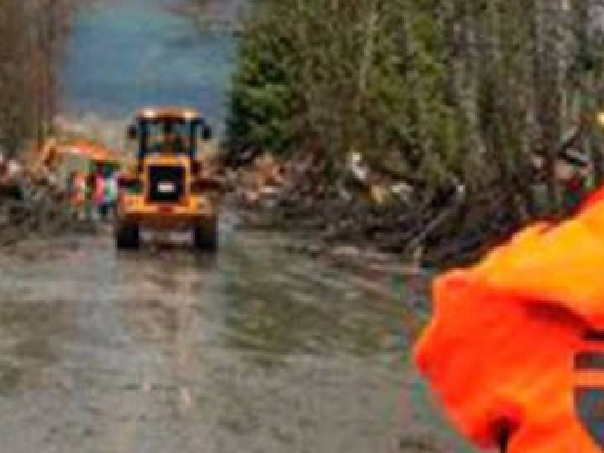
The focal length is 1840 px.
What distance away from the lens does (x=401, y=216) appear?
35.9m

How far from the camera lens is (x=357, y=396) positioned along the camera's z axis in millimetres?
13128

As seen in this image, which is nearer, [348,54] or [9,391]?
[9,391]

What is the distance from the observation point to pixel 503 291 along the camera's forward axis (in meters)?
3.05

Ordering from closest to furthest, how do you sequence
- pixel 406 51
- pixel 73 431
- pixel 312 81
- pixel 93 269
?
pixel 73 431, pixel 93 269, pixel 406 51, pixel 312 81

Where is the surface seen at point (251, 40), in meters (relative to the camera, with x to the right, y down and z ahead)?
(-1.93, -6.99, 70.16)

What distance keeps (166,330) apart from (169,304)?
305 centimetres

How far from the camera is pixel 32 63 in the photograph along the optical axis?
74.2 m

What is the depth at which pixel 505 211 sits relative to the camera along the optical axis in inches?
1131

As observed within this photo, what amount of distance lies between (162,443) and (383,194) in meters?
31.9

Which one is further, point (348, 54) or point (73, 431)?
point (348, 54)

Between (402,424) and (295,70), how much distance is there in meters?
50.3

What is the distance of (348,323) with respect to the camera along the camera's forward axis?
18875mm

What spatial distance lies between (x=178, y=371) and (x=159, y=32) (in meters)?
55.3

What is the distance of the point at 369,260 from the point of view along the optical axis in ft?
101

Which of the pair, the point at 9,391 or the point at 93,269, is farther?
the point at 93,269

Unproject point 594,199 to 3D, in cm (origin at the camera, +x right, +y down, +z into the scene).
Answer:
(50, -4, 322)

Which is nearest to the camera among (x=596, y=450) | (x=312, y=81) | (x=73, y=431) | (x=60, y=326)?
(x=596, y=450)

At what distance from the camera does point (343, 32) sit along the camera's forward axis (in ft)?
164

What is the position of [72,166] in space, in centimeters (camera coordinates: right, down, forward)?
(-772, -203, 6182)

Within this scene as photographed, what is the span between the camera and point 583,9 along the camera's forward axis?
1027 inches

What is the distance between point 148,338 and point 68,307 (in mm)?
3234

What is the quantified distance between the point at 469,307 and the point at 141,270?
925 inches
